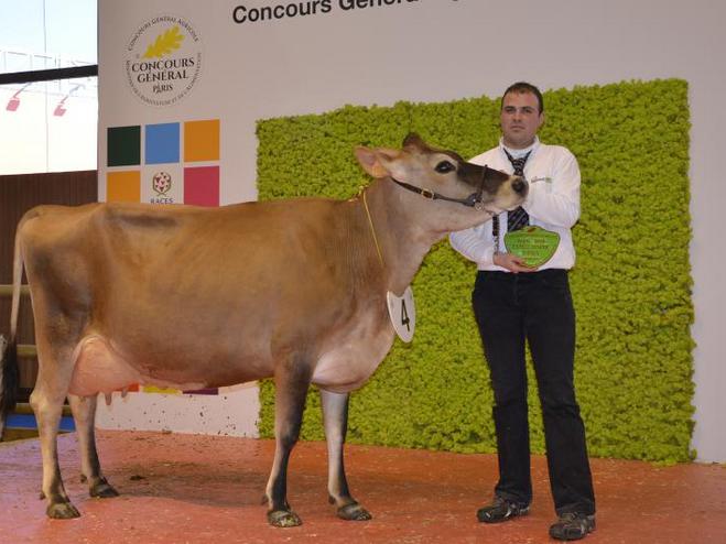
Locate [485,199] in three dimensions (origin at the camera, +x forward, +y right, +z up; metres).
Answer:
(4.28, 0.55, 0.33)

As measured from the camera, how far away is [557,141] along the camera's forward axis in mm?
6359

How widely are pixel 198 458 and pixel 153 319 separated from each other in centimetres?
194

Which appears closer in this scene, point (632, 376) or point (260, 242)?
point (260, 242)

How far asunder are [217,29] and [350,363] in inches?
159

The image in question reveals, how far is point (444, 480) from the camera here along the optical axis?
18.2 feet

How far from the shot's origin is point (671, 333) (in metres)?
6.13

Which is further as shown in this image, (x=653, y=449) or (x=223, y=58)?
(x=223, y=58)

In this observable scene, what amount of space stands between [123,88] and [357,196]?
156 inches

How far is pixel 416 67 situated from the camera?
6873 mm

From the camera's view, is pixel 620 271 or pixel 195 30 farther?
pixel 195 30

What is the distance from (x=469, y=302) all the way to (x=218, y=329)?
244 cm

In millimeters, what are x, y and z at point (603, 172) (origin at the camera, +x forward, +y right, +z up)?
(6244, 1577, 655)

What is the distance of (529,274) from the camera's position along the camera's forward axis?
14.1 feet

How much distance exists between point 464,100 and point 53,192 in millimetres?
4604

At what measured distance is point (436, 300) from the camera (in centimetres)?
668

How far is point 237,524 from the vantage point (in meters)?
4.38

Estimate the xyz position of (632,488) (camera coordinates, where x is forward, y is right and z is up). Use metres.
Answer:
(5.27, 1.50, -1.20)

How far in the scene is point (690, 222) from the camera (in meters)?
6.11

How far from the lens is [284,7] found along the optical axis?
24.1ft

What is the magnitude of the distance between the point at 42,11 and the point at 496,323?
6758 millimetres

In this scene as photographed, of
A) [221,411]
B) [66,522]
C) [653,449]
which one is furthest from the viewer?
[221,411]

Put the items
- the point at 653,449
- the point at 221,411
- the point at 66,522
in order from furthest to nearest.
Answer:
the point at 221,411 > the point at 653,449 > the point at 66,522
